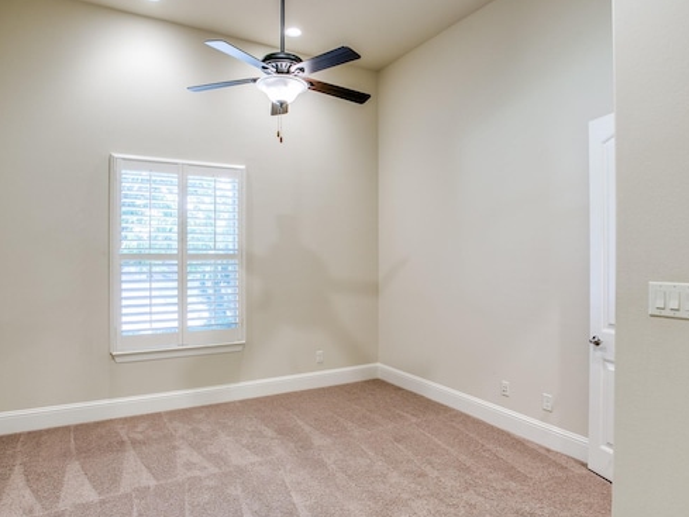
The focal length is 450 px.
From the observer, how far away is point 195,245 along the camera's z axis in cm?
412

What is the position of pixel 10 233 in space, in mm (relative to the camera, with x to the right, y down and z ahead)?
(-2621, -199, 3493)

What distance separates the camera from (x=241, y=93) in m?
4.40

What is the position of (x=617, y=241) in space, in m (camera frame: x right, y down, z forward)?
(1.06, -0.07, 1.77)

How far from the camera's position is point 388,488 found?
271 cm

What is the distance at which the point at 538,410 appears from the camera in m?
3.44

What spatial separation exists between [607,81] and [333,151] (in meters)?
2.69

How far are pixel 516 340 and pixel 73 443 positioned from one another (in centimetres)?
347

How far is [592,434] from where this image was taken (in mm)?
2992

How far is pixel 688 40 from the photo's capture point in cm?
157

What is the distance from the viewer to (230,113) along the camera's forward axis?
172 inches

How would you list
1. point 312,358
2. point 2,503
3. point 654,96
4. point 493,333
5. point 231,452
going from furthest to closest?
1. point 312,358
2. point 493,333
3. point 231,452
4. point 2,503
5. point 654,96

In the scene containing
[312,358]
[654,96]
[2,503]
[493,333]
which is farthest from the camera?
[312,358]

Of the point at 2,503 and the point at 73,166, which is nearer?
the point at 2,503

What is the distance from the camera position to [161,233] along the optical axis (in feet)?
13.0

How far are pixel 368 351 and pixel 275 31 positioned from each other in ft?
11.4

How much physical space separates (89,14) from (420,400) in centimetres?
454

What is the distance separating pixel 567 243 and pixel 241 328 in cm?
293

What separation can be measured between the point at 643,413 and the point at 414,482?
1520mm

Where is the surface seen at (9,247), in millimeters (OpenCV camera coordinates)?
(-2630, -89, 3491)

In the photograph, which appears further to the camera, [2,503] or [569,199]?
[569,199]

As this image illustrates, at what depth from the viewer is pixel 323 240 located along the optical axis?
192 inches

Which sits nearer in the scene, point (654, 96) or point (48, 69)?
point (654, 96)
